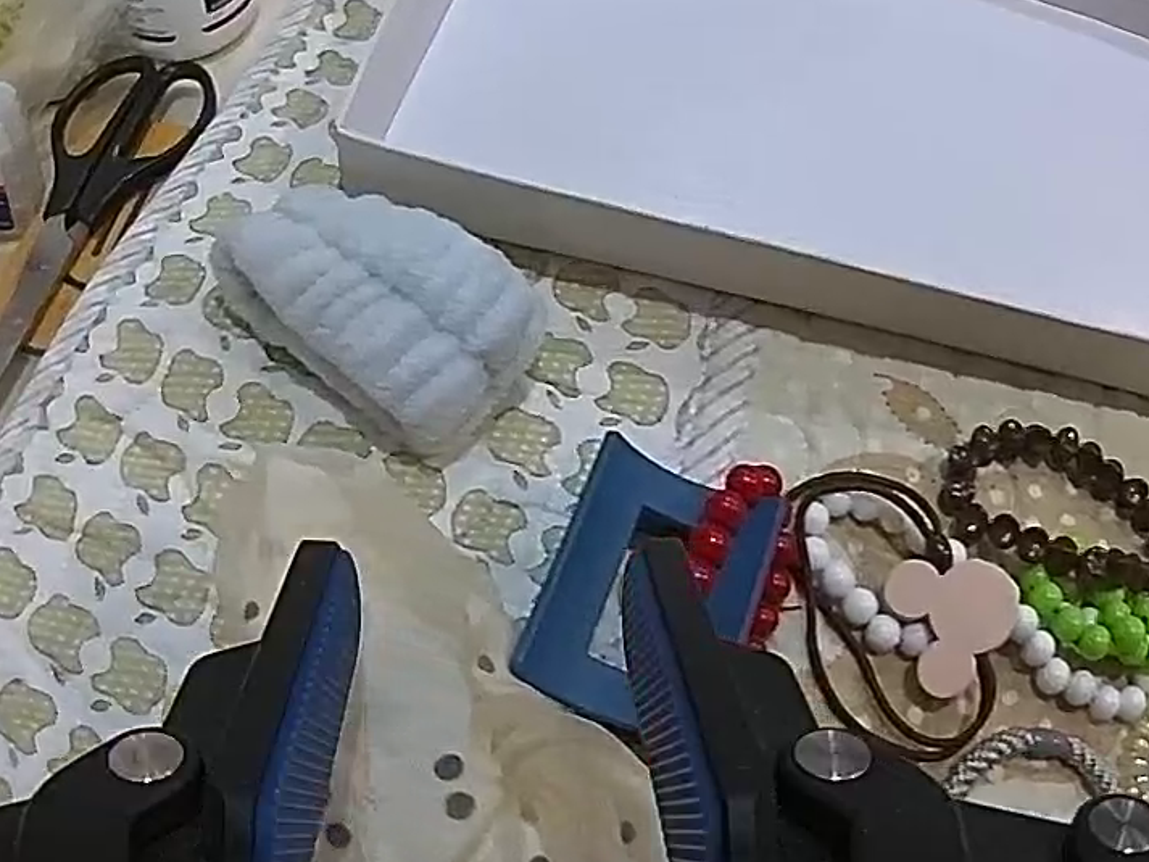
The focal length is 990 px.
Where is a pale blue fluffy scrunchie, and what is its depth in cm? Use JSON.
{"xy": [408, 313], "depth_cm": 24.4}
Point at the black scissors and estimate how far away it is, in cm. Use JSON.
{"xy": [94, 182], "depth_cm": 30.2}
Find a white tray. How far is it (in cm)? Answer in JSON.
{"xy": [738, 73], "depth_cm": 33.9}
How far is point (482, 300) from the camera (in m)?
0.244
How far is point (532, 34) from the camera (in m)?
0.349
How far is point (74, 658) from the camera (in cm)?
22.4
